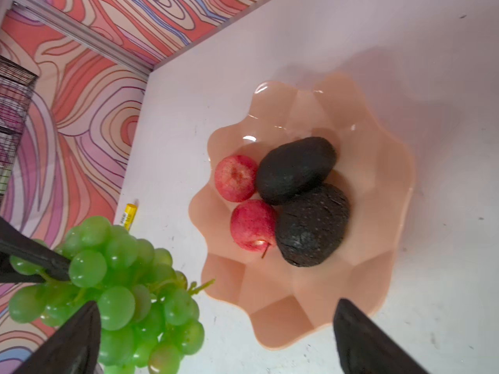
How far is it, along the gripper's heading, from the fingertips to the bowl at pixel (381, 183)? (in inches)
5.0in from the fingertips.
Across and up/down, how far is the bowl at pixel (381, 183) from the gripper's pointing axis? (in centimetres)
Move 14.4cm right and 2.4cm down.
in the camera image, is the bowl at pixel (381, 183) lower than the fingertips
No.
